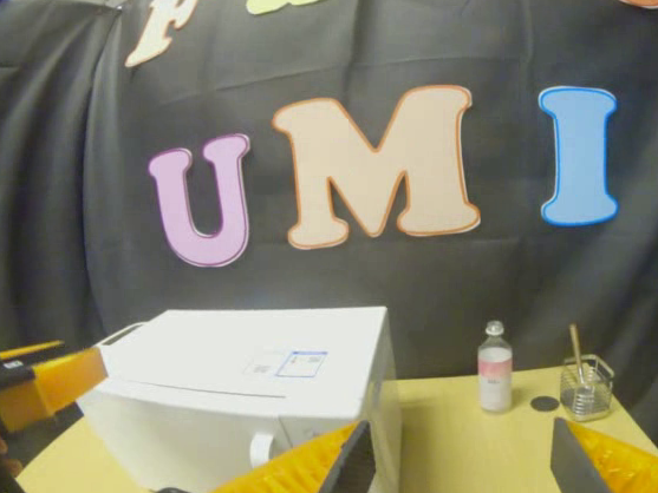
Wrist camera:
Q1. How far away from the viewer does point (523, 455) sit?
A: 28 centimetres
B: 44 centimetres
A1. B

Q2. How far away from the viewer does point (206, 145) sit?
A: 140 centimetres
B: 79 centimetres
A2. B

Q3. How far away from the viewer does point (294, 442) sit?
A: 18 centimetres
B: 31 centimetres
A3. B

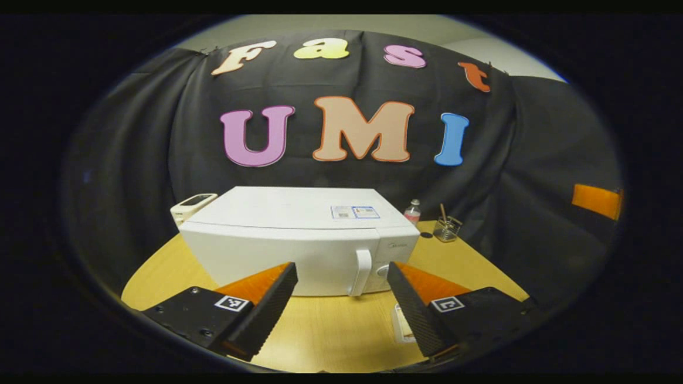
Q4. How far away from the viewer does point (401, 190) sit?
A: 37 centimetres
B: 11 centimetres
C: 20 centimetres
D: 70 centimetres
A4. D

Q5. How far away from the viewer does point (288, 131) sit?
A: 59 centimetres
B: 37 centimetres
C: 95 centimetres
D: 23 centimetres
A5. A

Q6. How far away from the viewer does point (452, 117) sit?
A: 58 centimetres
B: 31 centimetres
A6. A

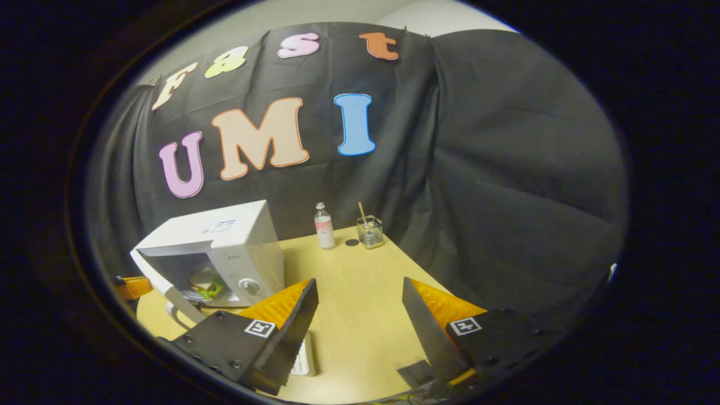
Q7. How far away from the viewer does point (468, 284) sit?
A: 51 centimetres
B: 78 centimetres
C: 118 centimetres
D: 178 centimetres
A7. B

Q8. How far away from the viewer does point (216, 262) sit?
A: 24 centimetres
B: 17 centimetres
A8. A

Q9. How far away from the viewer does point (431, 205) sit?
A: 158 centimetres
B: 484 centimetres
C: 90 centimetres
D: 276 centimetres
A9. C

